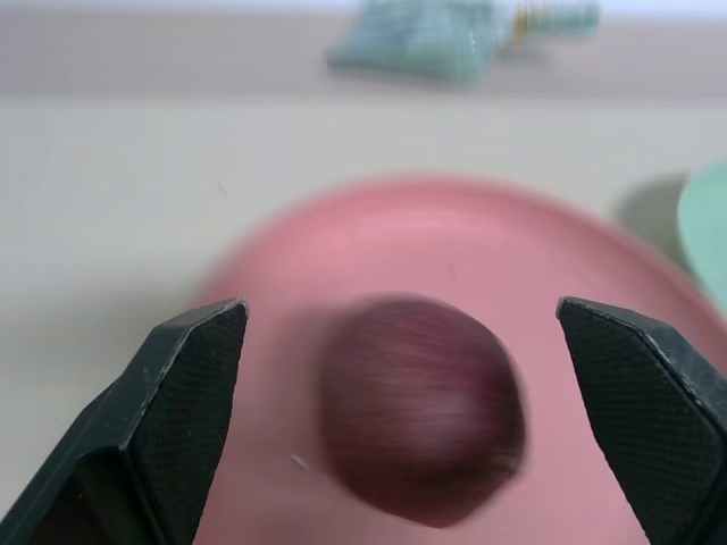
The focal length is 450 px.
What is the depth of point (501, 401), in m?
0.10
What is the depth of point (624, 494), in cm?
7.9
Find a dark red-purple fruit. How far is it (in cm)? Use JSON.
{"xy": [423, 409], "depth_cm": 10.1}
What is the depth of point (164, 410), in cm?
6.4
